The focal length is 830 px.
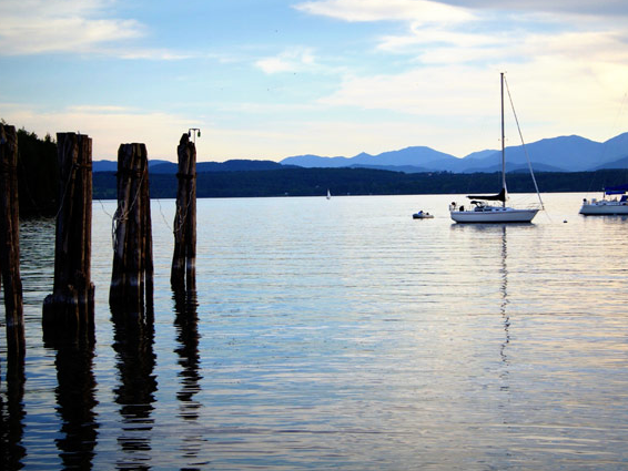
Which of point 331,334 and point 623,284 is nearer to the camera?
point 331,334

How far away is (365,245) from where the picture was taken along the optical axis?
205 ft

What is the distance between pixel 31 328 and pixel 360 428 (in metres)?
13.3

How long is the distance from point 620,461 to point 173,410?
7025mm

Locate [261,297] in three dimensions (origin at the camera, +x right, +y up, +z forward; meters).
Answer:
(-1.93, -2.28, 30.38)

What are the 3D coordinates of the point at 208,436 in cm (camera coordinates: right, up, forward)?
(-155, -294, 1218)

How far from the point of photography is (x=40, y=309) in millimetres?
26424

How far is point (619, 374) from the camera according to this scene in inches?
637

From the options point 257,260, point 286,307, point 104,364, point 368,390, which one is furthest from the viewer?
point 257,260

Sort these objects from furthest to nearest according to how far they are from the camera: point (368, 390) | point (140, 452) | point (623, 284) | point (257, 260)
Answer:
1. point (257, 260)
2. point (623, 284)
3. point (368, 390)
4. point (140, 452)

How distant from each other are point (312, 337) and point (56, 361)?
21.1 feet

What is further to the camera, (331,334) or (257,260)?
(257,260)

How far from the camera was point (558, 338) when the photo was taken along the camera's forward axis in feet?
67.2

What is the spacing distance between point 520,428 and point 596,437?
1101mm

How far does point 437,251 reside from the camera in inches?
2183

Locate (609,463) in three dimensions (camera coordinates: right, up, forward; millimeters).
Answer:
(3837, -2966, 10690)

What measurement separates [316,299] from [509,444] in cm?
1812

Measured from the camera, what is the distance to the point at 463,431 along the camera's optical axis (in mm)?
12330

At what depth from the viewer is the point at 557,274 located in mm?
38062

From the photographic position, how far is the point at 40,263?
43824 millimetres

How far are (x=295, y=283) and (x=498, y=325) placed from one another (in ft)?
45.4

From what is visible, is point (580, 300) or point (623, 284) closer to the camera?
point (580, 300)

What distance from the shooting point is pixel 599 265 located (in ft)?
139
